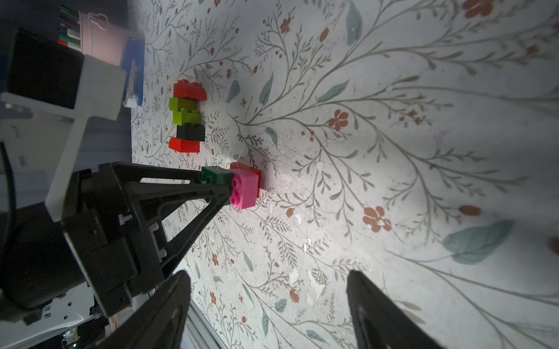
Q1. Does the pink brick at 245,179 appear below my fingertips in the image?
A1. no

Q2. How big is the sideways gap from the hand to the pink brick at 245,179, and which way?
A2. left 26 mm

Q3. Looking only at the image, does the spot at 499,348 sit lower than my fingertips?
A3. yes

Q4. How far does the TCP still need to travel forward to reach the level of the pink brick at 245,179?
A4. 105 mm

